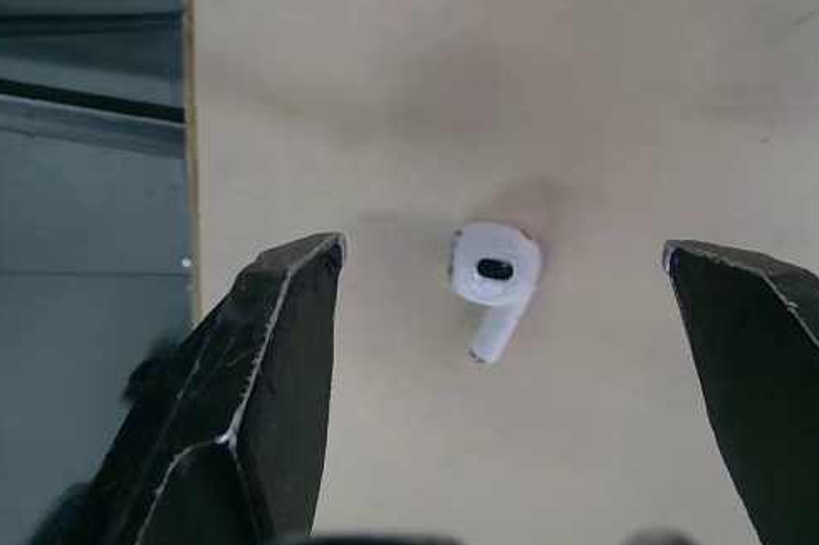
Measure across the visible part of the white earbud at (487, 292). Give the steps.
Real size ≈ 1.4 cm
Edges: (457, 292), (532, 292)
Apparent size = 532 − 457 = 75 px
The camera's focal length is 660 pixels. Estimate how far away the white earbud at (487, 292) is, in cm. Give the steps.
Distance = focal length × real size ÷ apparent size = 660 × 1.4 ÷ 75 = 12.3 cm
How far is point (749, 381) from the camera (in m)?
0.081
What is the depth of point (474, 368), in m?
0.130
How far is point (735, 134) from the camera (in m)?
0.113
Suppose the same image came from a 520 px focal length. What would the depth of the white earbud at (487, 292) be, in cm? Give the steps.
Distance = focal length × real size ÷ apparent size = 520 × 1.4 ÷ 75 = 9.7 cm
